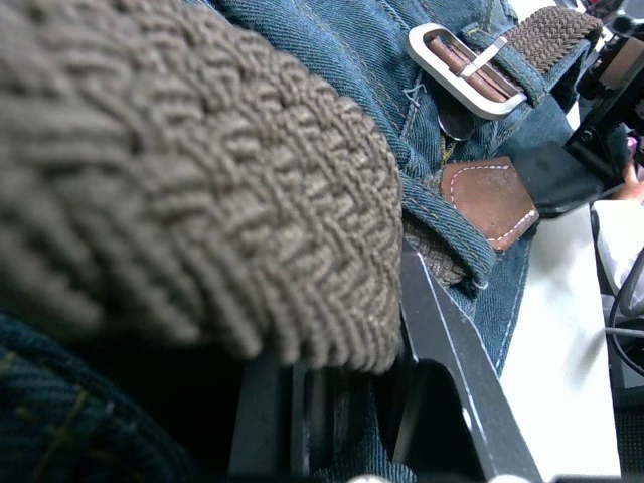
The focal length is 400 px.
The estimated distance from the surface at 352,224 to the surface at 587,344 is 17 cm.
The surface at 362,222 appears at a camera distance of 6 cm.
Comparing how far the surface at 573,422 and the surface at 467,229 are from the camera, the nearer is the surface at 467,229.
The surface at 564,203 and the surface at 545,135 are 4 cm apart.
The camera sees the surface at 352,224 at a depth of 6 cm.
